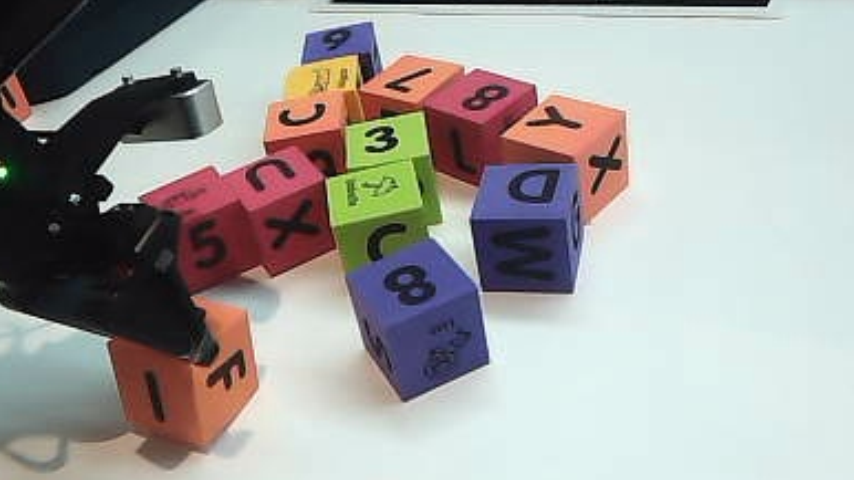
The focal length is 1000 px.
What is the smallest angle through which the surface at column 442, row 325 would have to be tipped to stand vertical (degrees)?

2°.

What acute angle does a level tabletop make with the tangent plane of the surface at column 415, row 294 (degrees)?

0°.

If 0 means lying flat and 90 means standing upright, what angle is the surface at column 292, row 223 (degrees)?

89°.

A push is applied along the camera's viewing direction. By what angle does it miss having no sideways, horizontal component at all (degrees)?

53°.

